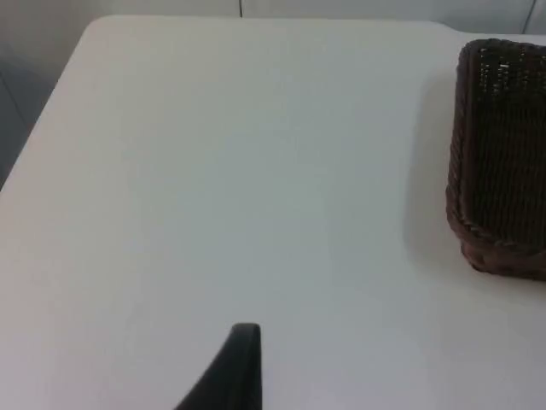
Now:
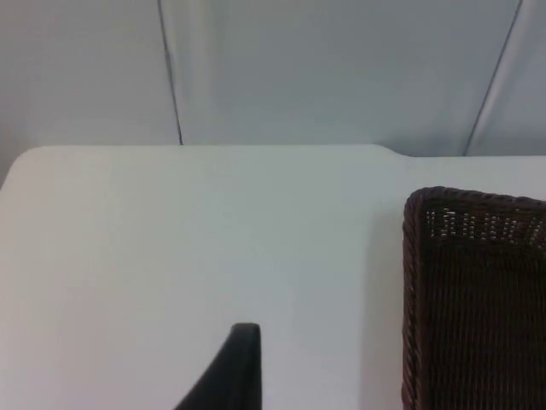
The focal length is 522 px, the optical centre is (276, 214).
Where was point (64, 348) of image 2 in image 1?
[134, 165]
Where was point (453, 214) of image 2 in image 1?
[507, 68]
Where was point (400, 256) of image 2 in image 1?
[451, 112]
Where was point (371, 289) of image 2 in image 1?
[421, 136]
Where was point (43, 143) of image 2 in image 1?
[114, 11]
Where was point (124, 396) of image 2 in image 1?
[187, 203]
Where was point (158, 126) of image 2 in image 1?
out of view
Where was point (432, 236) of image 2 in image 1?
[485, 91]
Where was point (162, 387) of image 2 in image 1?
[222, 198]
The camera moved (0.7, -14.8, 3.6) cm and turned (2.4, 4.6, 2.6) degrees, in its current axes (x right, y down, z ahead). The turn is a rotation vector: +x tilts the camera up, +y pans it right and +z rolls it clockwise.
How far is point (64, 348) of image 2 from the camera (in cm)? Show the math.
Same point in image 1: (134, 165)
Lens distortion: small
Without the rotation = (134, 165) rotated by (-2.4, -4.6, -2.6) degrees = (87, 194)
Disparity in y = 194 - 348 = -154 px
Pixels from centre = 194 - 214 = -20 px
Depth = (focal length × move down - pixels from centre × move ahead) / disparity = (522 × (-14.8) - (-20) × 3.6) / (-154) = (-7725.6 - (-72)) / (-154) = -7653.6 / (-154) = 49.7 cm
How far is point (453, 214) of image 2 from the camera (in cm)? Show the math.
Same point in image 1: (507, 68)
Lens distortion: small
Without the rotation = (507, 68) rotated by (-2.4, -4.6, -2.6) degrees = (450, 86)
Disparity in y = 86 - 214 = -128 px
Pixels from centre = 86 - 214 = -128 px
Depth = (focal length × move down - pixels from centre × move ahead) / disparity = (522 × (-14.8) - (-128) × 3.6) / (-128) = (-7725.6 - (-460.8)) / (-128) = -7264.8 / (-128) = 56.8 cm
